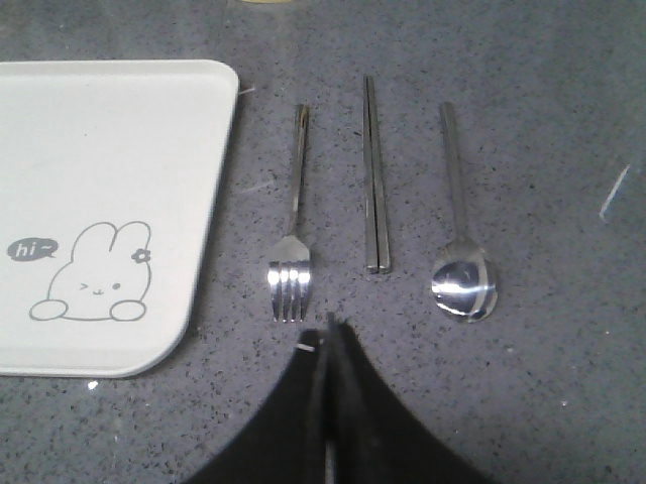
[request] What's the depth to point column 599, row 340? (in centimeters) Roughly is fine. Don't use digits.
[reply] twenty-six centimetres
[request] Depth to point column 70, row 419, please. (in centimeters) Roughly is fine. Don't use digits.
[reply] twenty-five centimetres
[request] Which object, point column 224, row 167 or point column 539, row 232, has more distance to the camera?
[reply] point column 224, row 167
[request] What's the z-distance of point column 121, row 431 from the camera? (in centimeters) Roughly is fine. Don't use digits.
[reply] twenty-five centimetres
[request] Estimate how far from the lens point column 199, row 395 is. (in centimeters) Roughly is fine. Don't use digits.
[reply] twenty-six centimetres
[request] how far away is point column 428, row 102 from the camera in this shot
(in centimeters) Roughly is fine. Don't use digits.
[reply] thirty-eight centimetres
